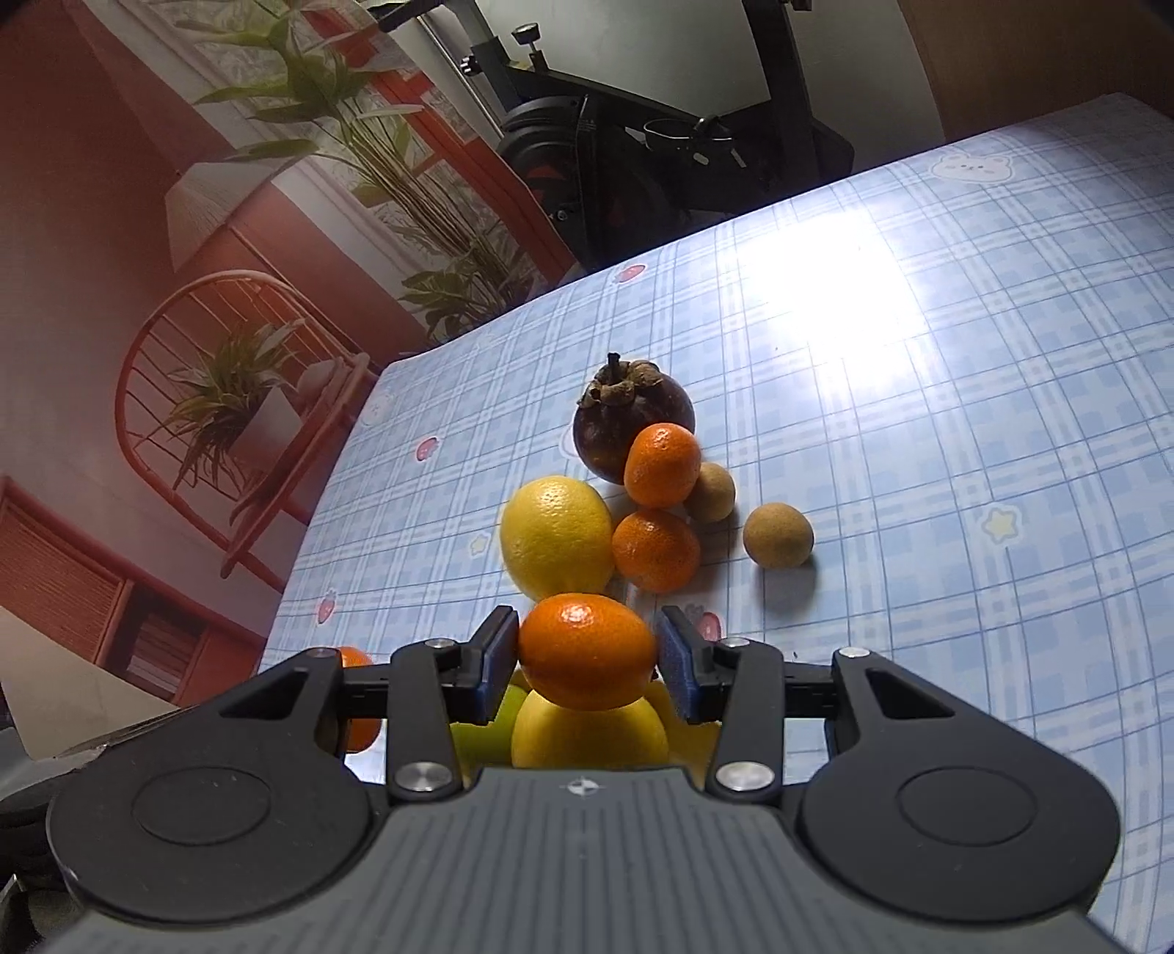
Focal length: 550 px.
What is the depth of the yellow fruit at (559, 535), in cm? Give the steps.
Actual size ≈ 5.2 cm
Edge pixels: (500, 544), (611, 529)
Apparent size = √((611 - 500)² + (544 - 529)²) = 112 px
Depth = focal length × actual size / apparent size = 550 × 5.2 / 112 = 25.5 cm
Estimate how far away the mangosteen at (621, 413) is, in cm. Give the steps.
Actual size ≈ 5.8 cm
Edge pixels: (575, 448), (670, 378)
Apparent size = √((670 - 575)² + (448 - 378)²) = 118 px
Depth = focal length × actual size / apparent size = 550 × 5.8 / 118 = 27.0 cm
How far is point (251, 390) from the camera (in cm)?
76.9
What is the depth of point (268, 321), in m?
0.767
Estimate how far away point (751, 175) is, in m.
0.792
